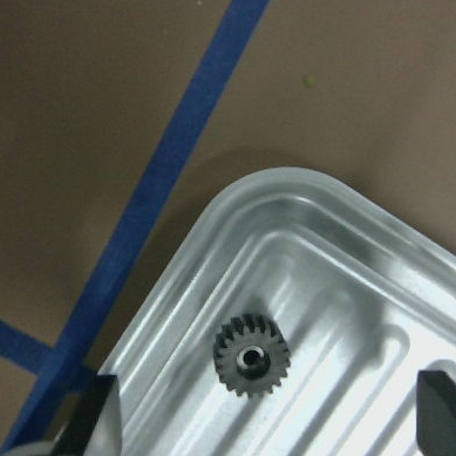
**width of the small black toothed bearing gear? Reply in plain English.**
The small black toothed bearing gear: about 2.3 cm.

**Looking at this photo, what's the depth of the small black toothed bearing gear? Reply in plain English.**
That's 16.7 cm.

